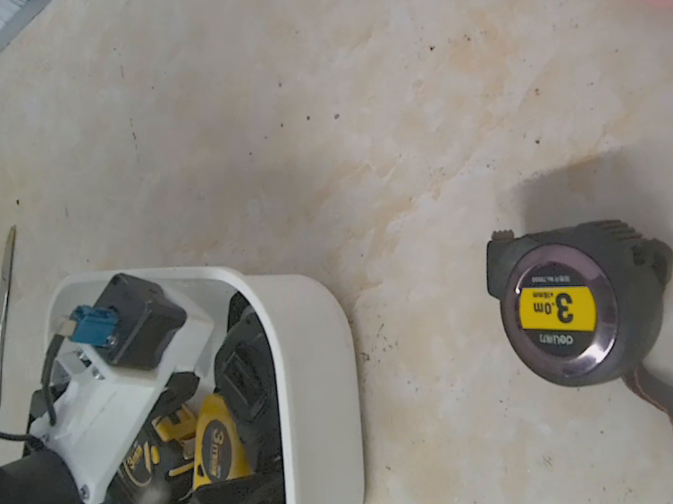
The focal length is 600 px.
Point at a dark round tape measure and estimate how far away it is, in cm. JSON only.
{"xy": [574, 282], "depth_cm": 22.6}
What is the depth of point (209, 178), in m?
0.415
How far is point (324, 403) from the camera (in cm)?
29.7
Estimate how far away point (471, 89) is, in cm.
29.5
